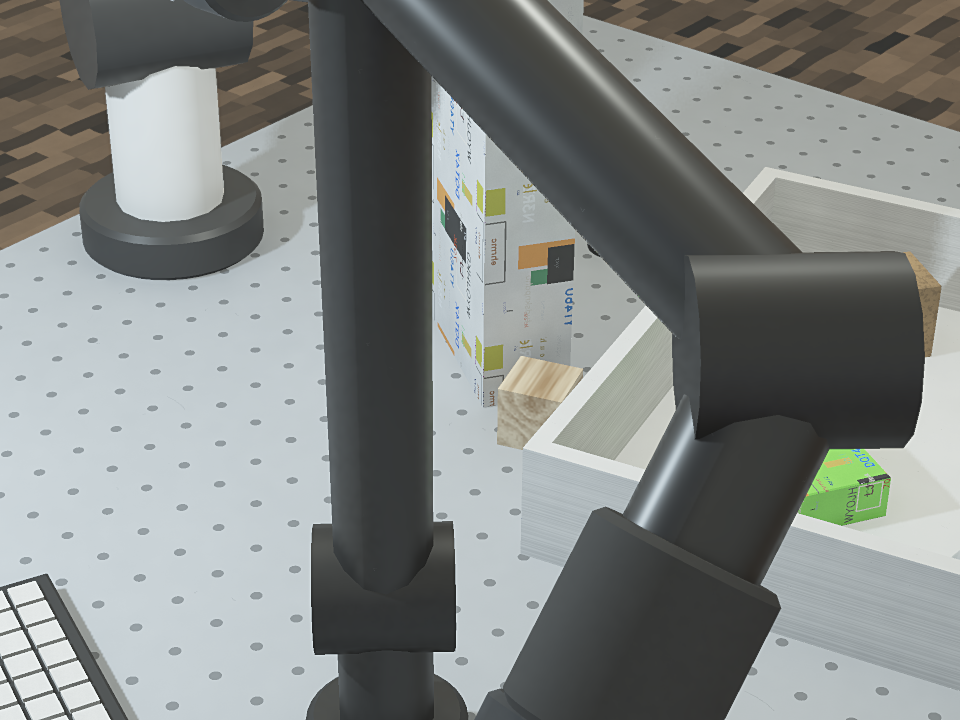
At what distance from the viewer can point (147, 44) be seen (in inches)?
52.89

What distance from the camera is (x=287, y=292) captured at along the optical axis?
4.646 ft

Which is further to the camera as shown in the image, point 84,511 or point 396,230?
point 84,511

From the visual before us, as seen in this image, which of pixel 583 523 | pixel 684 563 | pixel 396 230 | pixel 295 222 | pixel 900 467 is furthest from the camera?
pixel 295 222

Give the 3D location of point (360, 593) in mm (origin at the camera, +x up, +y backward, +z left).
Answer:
(-108, -920, 55)

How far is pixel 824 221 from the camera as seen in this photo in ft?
4.623

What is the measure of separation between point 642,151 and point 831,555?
0.473 m

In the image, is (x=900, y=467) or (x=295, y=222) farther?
(x=295, y=222)

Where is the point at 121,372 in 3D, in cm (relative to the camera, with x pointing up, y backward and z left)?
(-0.8, -132.5, 23.9)

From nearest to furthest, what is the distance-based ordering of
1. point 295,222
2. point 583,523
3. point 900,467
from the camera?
1. point 583,523
2. point 900,467
3. point 295,222

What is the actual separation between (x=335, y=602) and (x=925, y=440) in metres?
0.490

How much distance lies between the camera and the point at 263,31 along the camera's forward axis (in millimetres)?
3572

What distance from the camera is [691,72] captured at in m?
1.749

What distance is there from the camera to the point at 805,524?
1.061m

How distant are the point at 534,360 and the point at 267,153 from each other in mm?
435

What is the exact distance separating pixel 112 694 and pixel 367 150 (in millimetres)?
395

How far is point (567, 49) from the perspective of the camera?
66.5 centimetres

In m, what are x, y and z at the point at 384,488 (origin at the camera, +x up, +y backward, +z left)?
(-0.057, -0.881, 0.042)

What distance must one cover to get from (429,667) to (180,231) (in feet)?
1.794

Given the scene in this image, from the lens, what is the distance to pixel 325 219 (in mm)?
805

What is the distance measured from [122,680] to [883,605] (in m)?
0.408

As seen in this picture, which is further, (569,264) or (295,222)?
(295,222)

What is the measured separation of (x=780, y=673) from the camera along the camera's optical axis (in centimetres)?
107.2
